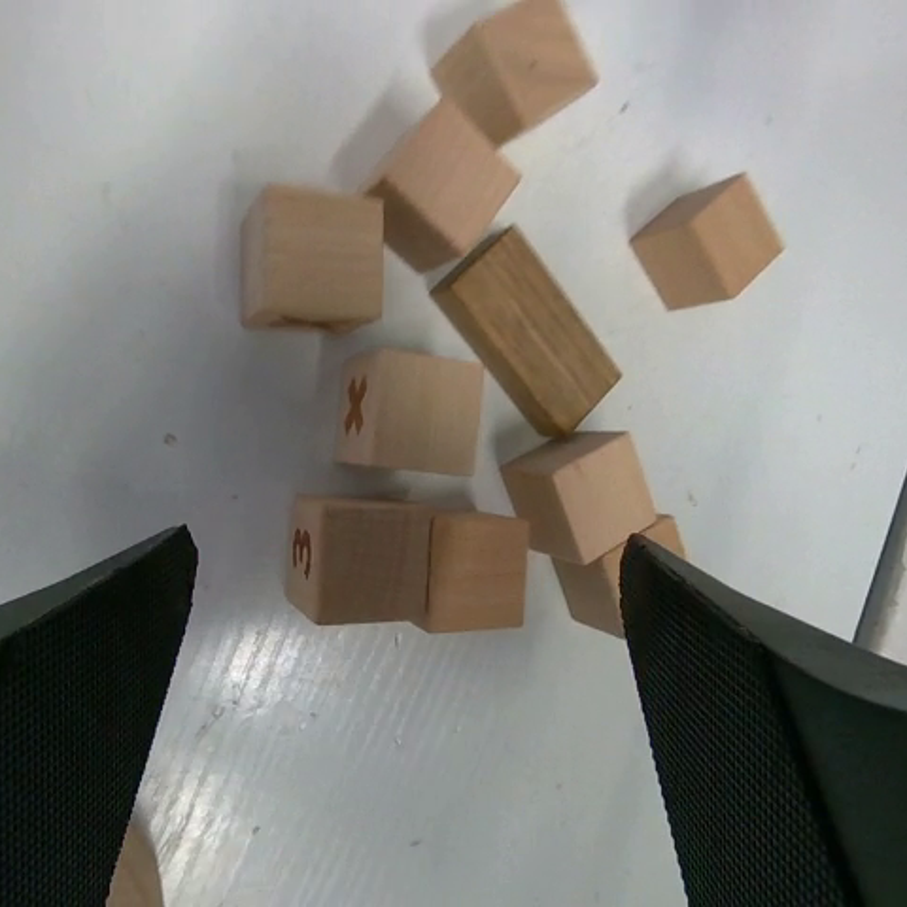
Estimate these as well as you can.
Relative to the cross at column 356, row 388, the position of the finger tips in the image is lower.
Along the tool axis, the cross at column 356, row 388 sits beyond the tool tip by 6.0 centimetres.
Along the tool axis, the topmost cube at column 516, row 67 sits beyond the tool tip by 12.7 centimetres.
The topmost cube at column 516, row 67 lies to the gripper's right.
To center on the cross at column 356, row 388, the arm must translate left.
